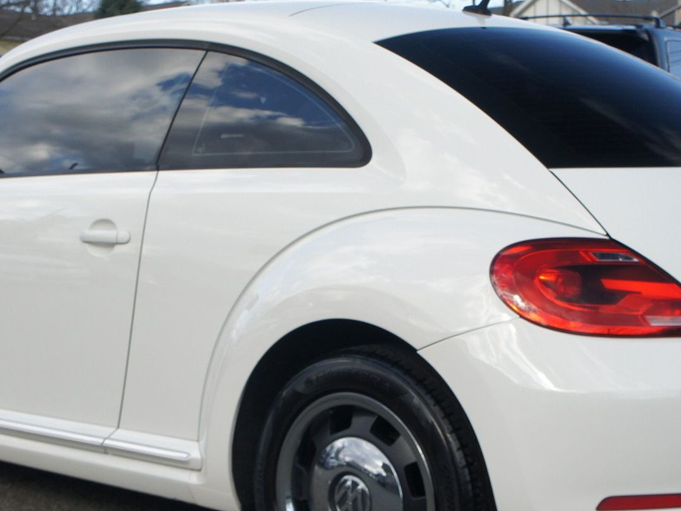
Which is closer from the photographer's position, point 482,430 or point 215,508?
point 482,430

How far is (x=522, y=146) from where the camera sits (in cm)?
305

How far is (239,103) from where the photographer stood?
3.59m

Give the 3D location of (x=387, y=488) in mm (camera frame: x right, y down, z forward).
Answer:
(110, 547, 3011)

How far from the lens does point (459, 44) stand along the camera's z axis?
3.54 metres

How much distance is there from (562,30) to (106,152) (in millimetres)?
1479

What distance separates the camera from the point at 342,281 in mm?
3059

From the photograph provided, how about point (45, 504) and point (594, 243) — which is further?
point (45, 504)

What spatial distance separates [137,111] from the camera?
12.5ft

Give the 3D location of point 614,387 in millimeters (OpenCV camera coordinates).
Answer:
(566, 274, 2669)

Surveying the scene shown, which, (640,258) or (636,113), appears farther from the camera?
(636,113)

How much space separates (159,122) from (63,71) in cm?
55

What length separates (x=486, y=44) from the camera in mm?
3583

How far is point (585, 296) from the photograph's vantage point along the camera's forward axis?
277 centimetres

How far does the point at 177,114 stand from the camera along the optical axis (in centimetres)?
371

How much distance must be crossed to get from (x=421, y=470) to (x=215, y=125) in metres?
1.21

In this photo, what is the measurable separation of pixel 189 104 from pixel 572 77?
1.07 m

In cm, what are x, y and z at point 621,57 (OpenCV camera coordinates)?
(84, -59, 387)

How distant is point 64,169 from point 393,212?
1271 mm

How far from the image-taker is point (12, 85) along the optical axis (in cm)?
425

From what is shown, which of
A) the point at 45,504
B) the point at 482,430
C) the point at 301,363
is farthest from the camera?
the point at 45,504

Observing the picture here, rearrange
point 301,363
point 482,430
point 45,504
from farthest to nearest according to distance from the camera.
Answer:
point 45,504, point 301,363, point 482,430

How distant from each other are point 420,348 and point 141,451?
1016 millimetres
